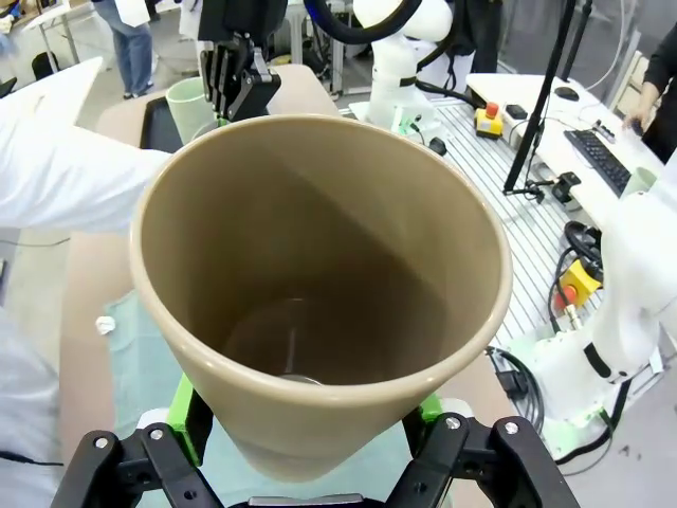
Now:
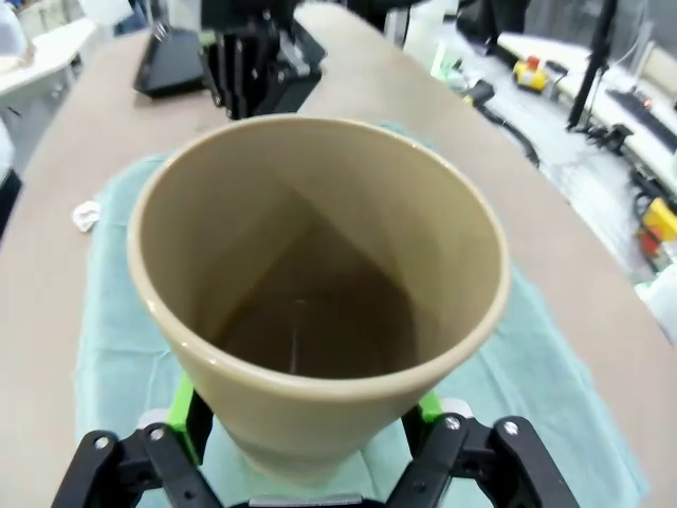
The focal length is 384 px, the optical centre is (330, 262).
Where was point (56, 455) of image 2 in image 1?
hidden
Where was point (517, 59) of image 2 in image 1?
[481, 101]
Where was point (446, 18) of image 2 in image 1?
[404, 82]
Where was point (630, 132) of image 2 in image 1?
[577, 181]
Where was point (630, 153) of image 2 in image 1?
[575, 201]
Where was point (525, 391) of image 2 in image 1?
[373, 443]
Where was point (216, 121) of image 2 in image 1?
hidden
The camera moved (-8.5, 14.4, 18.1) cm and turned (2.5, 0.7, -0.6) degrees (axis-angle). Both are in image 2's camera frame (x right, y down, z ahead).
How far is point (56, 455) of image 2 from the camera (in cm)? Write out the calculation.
Match in image 1: hidden, so can't triangulate
Depth by eye ≈ 18.4 cm
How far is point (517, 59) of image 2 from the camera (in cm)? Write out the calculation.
Match in image 1: (481, 101)
Lens distortion: too large to triangulate
Depth by eye ≈ 97.3 cm
